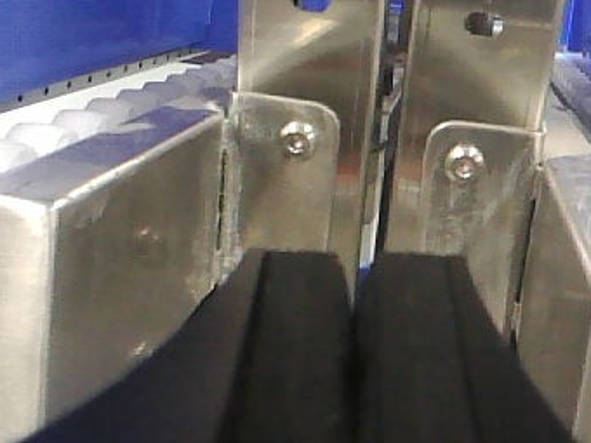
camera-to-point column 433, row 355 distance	8.7 cm
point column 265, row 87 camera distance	28.0 cm
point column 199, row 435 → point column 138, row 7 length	48.1 cm
